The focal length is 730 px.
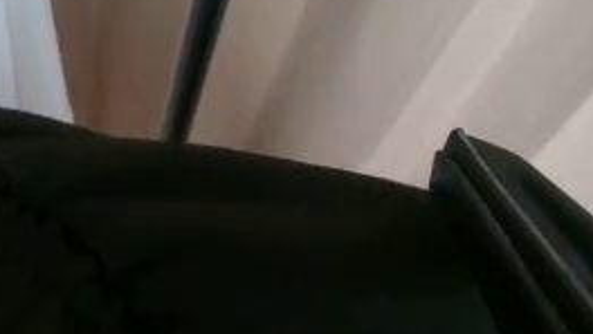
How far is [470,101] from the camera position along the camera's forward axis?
829 millimetres

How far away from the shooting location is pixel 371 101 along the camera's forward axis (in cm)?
83.4

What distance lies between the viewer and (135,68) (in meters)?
0.802

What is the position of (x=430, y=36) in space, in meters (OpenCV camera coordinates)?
(0.122, -0.124, 0.756)

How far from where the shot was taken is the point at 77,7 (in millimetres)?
762

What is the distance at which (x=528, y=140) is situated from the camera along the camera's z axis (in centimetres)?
85.1

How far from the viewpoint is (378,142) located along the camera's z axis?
0.872 meters

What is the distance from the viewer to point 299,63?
82.9cm

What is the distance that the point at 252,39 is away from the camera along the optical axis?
77.8 cm

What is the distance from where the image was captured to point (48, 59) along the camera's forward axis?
0.638 m
